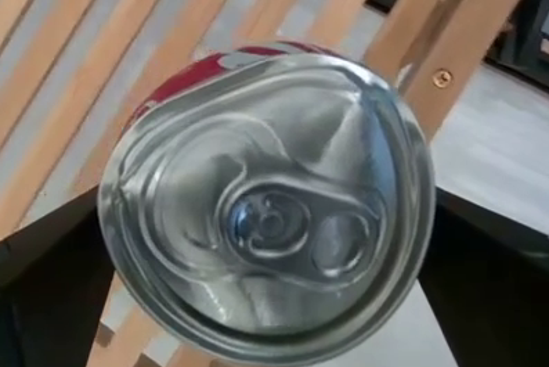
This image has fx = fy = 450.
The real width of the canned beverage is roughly 6.0 cm.
